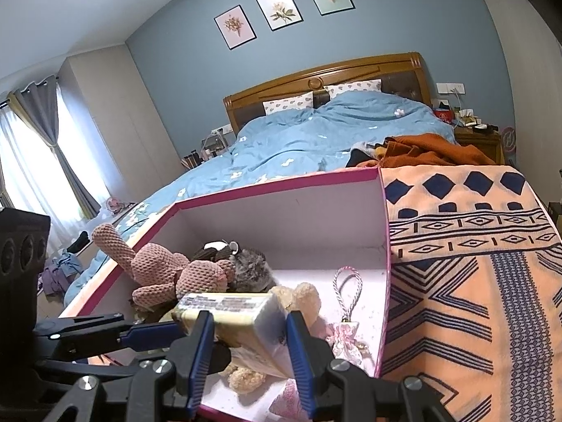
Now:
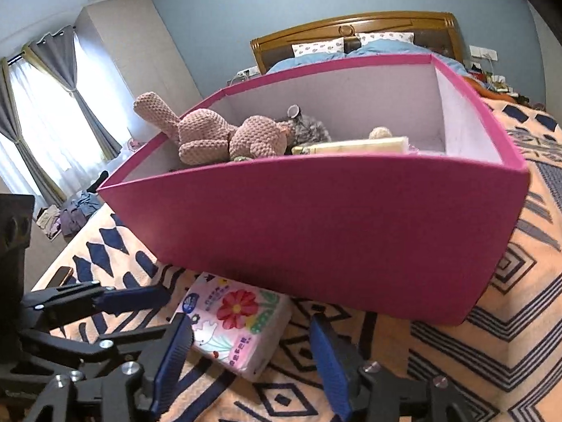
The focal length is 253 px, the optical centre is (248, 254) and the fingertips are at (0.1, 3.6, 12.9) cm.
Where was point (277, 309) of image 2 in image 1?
out of view
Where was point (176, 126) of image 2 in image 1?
[130, 263]
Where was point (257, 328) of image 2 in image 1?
out of view
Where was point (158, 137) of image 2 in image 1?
[116, 270]
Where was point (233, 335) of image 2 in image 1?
out of view
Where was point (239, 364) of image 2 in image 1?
out of view
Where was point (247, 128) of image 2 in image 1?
[189, 277]
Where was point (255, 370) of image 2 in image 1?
out of view
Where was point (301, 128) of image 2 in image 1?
[240, 267]
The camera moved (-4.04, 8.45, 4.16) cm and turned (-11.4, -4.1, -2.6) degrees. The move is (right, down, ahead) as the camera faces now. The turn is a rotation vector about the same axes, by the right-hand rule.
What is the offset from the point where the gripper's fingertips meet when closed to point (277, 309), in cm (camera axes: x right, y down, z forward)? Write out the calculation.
Match in image 1: out of view, so can't triangulate
Depth by eye ≈ 14.1 cm
Right of the camera = (x − centre x) × depth / focal length = (277 − 248) × 14.1 / 253 = 1.6 cm
Down from the camera = (y − centre y) × depth / focal length = (309 − 254) × 14.1 / 253 = 3.1 cm
Offset = (right, down, depth) − fingertips = (1.6, 3.1, 14.1) − (0.1, 3.6, 12.9) = (1.5, -0.5, 1.2) cm
Between the fingers? maybe
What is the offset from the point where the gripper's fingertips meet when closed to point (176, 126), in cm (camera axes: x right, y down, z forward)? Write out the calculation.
Match in image 1: (130, 263)
Lens distortion: too large to triangulate
Depth by eye ≈ 23.9 cm
Right of the camera ≈ -7.7 cm
Down from the camera ≈ -13.8 cm
Offset = (right, down, depth) − fingertips = (-7.7, -13.8, 23.9) − (0.1, 3.6, 12.9) = (-7.8, -17.4, 11.0) cm
Between the fingers? no
